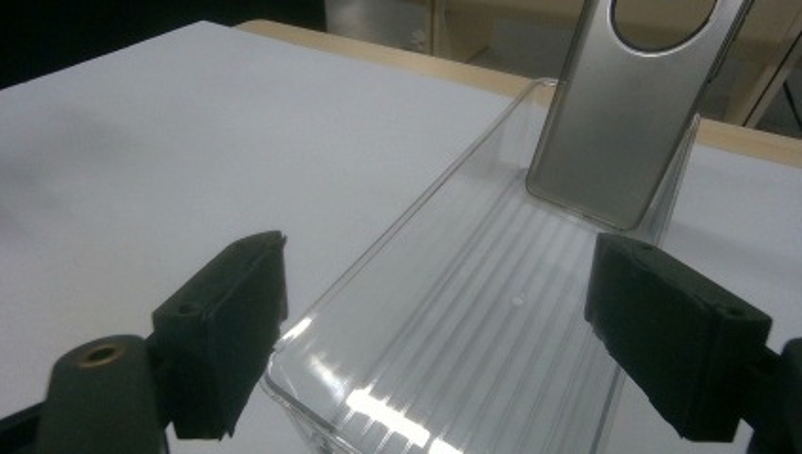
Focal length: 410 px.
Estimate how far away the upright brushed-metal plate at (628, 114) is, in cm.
23.9
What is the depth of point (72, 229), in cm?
29.4
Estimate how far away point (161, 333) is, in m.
0.06
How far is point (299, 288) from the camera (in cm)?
24.7
